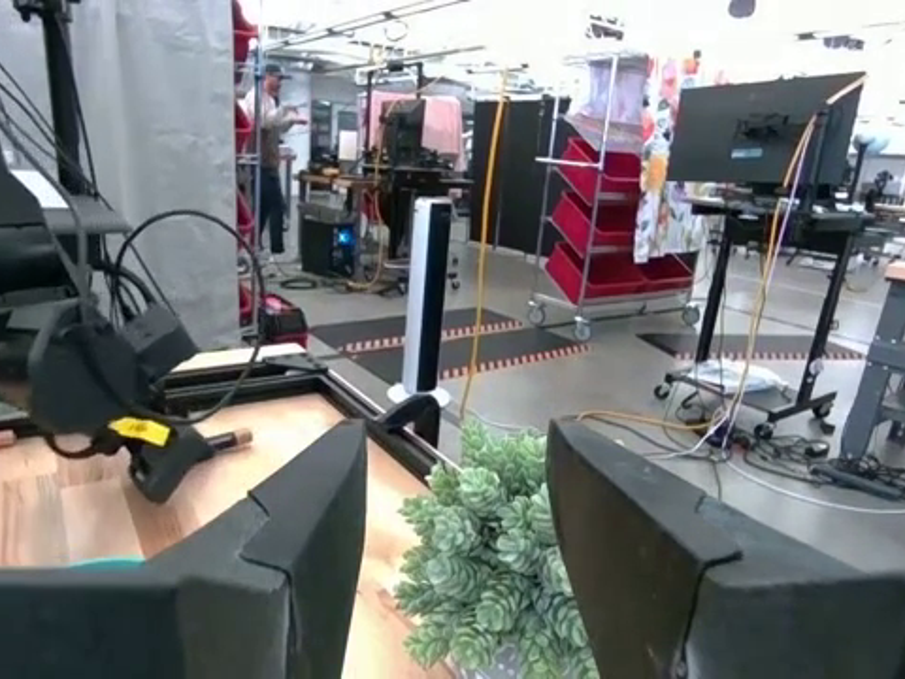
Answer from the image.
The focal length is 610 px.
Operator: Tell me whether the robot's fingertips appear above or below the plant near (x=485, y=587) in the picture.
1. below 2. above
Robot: 2.
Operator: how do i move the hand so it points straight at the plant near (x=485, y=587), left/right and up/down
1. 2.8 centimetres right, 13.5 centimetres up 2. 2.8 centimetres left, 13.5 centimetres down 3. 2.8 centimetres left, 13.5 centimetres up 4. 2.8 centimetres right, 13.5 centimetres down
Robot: 4.
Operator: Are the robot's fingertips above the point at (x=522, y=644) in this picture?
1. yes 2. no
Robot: 1.
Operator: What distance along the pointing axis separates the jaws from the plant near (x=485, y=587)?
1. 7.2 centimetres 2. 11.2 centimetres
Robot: 2.
